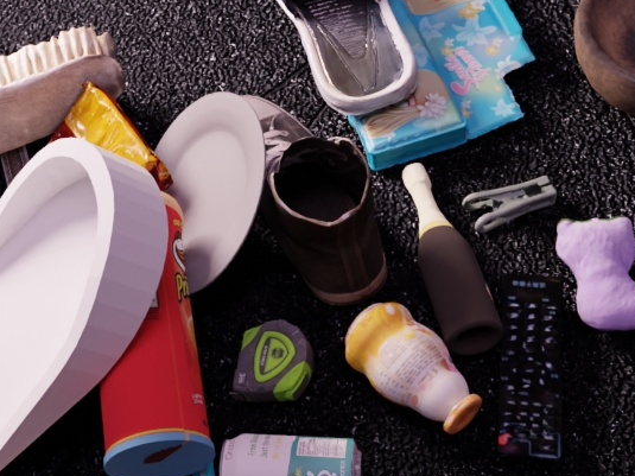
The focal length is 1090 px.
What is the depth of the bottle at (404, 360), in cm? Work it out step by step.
Edge pixels: (355, 318), (471, 419)
Real size ≈ 11.7 cm
Size in the image = √((471 − 355)² + (419 − 318)²) = 154 px
Distance = focal length × real size ÷ size in the image = 1090 × 11.7 ÷ 154 = 82.8 cm
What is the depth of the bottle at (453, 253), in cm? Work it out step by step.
Edge pixels: (415, 162), (478, 354)
Real size ≈ 16.6 cm
Size in the image = √((478 − 415)² + (354 − 162)²) = 202 px
Distance = focal length × real size ÷ size in the image = 1090 × 16.6 ÷ 202 = 89.6 cm
